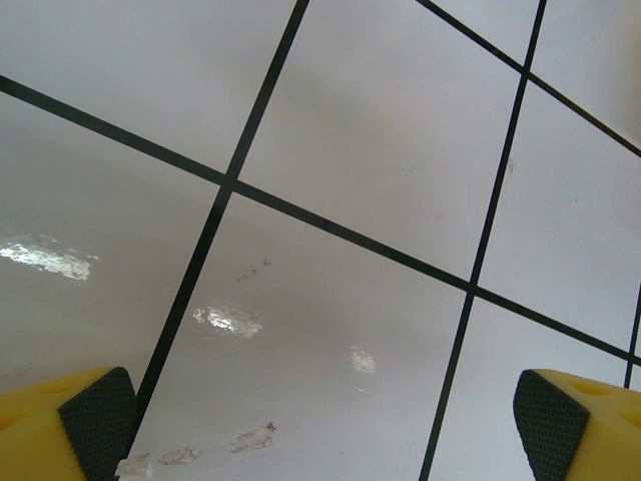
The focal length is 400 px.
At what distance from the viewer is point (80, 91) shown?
0.109 metres

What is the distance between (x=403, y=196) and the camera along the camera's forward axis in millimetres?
145

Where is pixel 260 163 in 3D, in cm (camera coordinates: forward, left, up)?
(12.6, 1.8, 2.5)

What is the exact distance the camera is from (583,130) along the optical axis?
184mm

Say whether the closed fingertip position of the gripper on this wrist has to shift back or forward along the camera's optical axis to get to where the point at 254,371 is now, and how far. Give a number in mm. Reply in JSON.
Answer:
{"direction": "forward", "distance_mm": 27}

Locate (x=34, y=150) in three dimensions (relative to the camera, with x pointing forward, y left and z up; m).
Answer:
(0.104, 0.076, 0.024)

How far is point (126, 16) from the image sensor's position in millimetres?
115

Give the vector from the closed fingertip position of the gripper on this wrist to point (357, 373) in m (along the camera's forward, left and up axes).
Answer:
(0.039, -0.011, -0.010)

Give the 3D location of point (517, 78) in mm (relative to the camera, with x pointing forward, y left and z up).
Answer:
(171, -87, 72)

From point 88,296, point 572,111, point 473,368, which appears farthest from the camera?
point 572,111

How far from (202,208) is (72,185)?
3.5 cm

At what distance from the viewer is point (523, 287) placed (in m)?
0.163

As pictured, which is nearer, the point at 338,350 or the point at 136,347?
the point at 136,347

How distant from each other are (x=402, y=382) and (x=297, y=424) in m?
0.040

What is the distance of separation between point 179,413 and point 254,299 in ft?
0.126

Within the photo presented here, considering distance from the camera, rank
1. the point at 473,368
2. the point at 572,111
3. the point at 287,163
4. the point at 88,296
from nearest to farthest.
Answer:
the point at 88,296 → the point at 287,163 → the point at 473,368 → the point at 572,111

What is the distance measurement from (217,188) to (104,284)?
1.63 inches

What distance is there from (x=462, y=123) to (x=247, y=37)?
8.8 cm

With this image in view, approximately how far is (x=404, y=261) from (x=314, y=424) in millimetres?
63

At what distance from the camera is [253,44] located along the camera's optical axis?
129 mm

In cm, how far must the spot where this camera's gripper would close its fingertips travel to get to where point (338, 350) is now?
3.8

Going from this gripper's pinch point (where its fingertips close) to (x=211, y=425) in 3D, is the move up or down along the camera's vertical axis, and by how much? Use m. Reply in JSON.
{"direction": "down", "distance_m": 0.019}

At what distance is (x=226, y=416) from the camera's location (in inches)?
4.59

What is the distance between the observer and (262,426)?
12.0 cm

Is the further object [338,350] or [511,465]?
[511,465]

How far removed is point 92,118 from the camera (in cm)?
11.0

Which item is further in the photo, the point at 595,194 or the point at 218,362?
the point at 595,194
